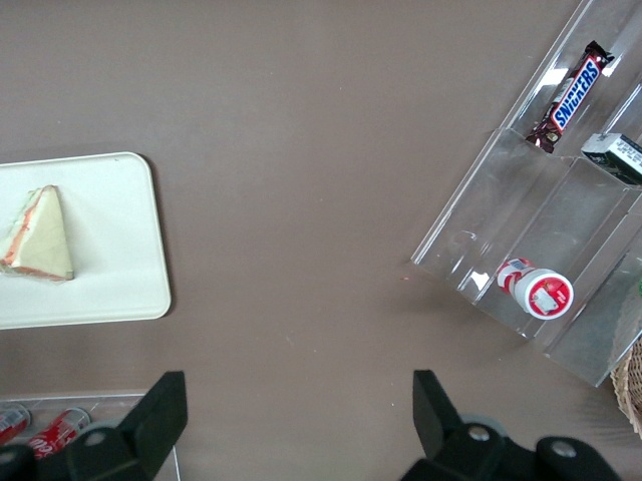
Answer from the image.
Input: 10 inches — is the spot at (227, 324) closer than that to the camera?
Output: no
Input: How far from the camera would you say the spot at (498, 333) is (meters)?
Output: 0.609
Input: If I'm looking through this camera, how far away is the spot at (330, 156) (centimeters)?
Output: 58.0
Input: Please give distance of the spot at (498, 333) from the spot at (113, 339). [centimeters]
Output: 60.9
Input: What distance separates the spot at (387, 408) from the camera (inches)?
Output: 25.3
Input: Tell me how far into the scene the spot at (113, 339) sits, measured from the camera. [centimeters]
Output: 65.1
